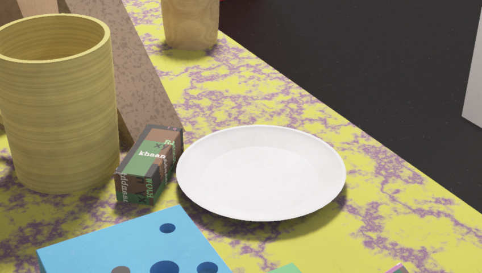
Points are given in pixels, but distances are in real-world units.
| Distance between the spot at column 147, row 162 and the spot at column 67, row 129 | 71mm |
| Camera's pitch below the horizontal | 32 deg |
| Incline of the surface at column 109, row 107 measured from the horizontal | 89 deg |
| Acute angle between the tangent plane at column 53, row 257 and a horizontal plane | 0 deg |
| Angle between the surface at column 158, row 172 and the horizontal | 88 deg |
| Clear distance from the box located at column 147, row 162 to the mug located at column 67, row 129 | 17mm |
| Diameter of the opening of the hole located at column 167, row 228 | 12mm |
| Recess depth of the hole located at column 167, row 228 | 6mm |
